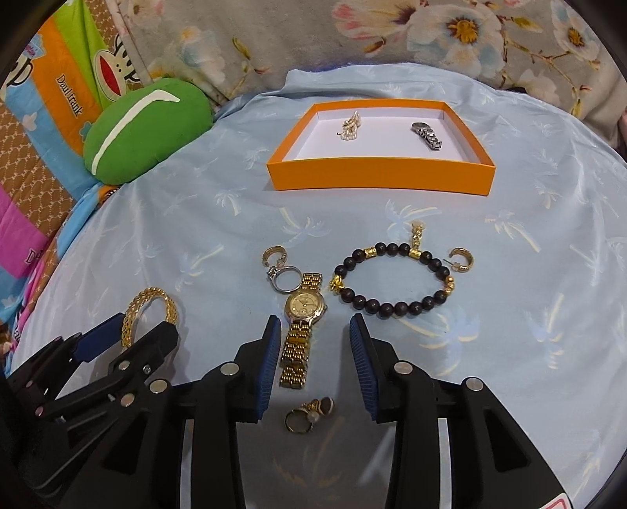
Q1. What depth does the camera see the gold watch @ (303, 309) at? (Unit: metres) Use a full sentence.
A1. The depth of the gold watch @ (303, 309) is 0.14 metres.

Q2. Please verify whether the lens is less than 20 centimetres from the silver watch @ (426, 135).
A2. no

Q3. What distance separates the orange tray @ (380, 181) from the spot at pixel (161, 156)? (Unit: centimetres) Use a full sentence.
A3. The orange tray @ (380, 181) and the spot at pixel (161, 156) sit about 48 centimetres from each other.

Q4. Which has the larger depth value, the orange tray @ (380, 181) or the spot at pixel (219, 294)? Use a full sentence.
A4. Of the orange tray @ (380, 181) and the spot at pixel (219, 294), the more distant from the viewpoint is the orange tray @ (380, 181).

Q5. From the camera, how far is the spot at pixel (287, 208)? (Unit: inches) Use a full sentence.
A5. The distance from the camera to the spot at pixel (287, 208) is 8 inches.

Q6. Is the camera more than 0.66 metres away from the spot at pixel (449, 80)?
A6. no

